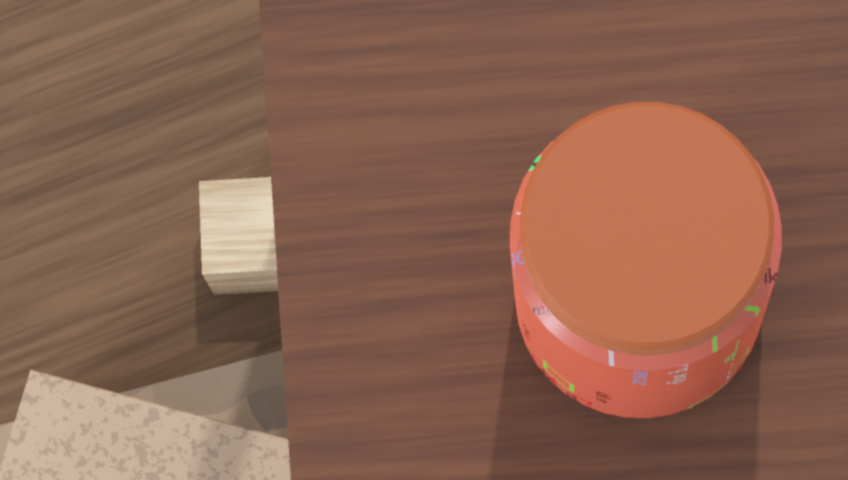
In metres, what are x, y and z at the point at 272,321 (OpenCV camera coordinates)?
(-0.077, 0.041, 1.551)

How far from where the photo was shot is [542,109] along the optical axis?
3.678ft

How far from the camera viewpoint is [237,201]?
151.2cm

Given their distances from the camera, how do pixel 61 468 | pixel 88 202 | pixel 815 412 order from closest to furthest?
1. pixel 815 412
2. pixel 61 468
3. pixel 88 202

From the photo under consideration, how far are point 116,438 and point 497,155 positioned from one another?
41.4 centimetres

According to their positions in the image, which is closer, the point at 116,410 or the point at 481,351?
the point at 481,351

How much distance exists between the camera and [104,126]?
1577mm

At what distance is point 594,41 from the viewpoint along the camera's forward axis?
1126 mm

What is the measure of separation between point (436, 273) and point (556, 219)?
132mm

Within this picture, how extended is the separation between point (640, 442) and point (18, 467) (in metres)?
0.467

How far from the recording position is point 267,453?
1465mm

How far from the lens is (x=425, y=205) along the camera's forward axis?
1.115 metres

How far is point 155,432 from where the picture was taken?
1.470 m

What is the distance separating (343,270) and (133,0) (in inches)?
20.20

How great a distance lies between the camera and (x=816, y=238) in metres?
1.106

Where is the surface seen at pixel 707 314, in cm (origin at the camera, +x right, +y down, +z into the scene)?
(9.1, 2.4, 97.5)

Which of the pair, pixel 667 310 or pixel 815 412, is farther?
pixel 815 412
